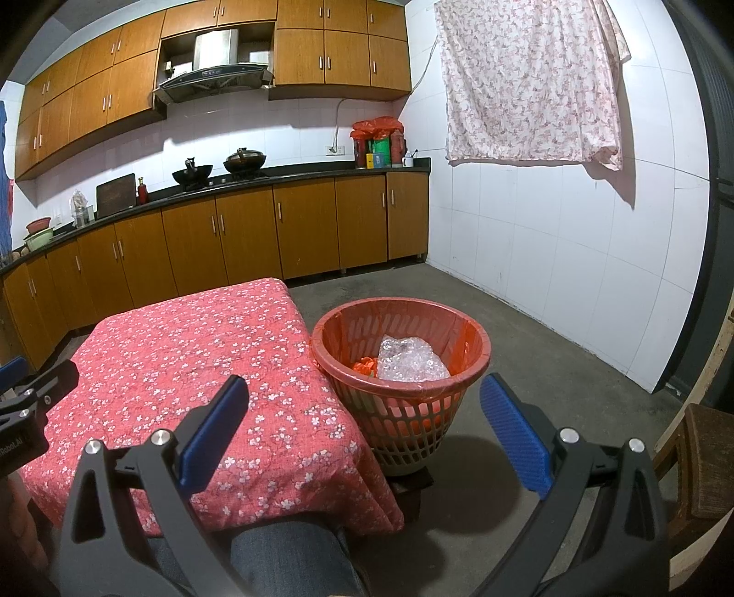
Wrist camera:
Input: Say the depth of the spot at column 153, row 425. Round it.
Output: ~25 centimeters.
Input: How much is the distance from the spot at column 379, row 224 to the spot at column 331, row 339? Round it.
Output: ~165 centimeters.
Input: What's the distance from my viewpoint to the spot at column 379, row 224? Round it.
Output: ~199 centimeters.
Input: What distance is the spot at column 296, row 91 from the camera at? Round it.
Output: ~168 centimeters.
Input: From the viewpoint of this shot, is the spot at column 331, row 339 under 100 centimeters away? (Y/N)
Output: Y.
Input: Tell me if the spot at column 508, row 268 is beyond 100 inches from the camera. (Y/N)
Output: N.
